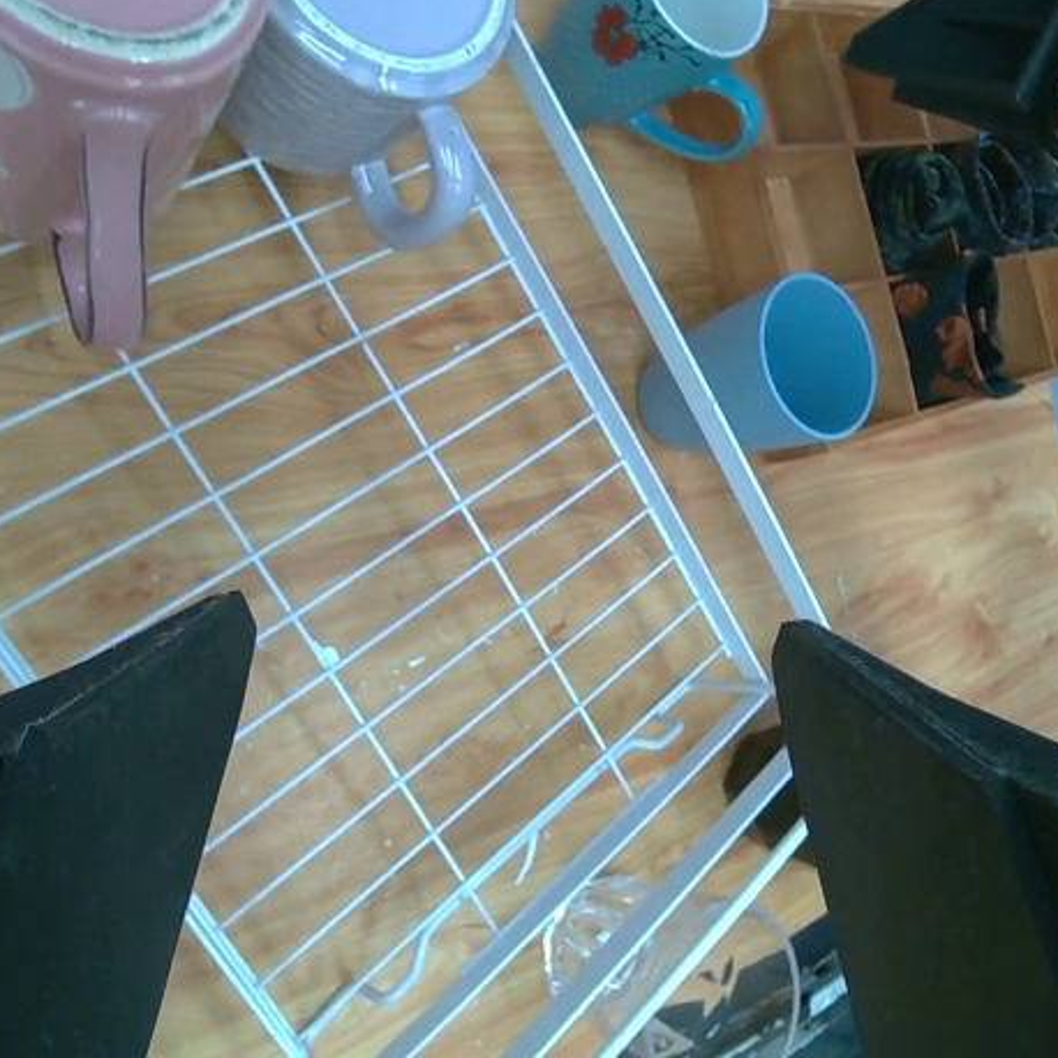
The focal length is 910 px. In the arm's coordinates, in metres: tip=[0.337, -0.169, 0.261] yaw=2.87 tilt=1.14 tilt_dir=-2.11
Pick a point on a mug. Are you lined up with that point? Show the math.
Mug: pixel (70, 75)
Going straight down, the gripper lands at: (203, 657)
Offset right in the image ≈ -0.075 m
Offset up in the image ≈ 0.128 m
Image right, in the arm's axes = (cos(yaw), sin(yaw)) = (cos(2.87), sin(2.87)) = (-0.963, 0.268)
Image up, in the arm's axes = (-sin(yaw), cos(yaw)) = (-0.268, -0.963)
Move = offset right × image right + offset up × image up = -0.075 × (-0.963, 0.268) + 0.128 × (-0.268, -0.963) = (0.038, -0.143) m
Goal = tip + move = (0.337, -0.169) + (0.038, -0.143) = (0.375, -0.312) m
Distance to move = √(0.038² + (-0.143)²) = 0.148 m
Lined up (within 0.02 m)? 0.148 ≥ 0.02, so no
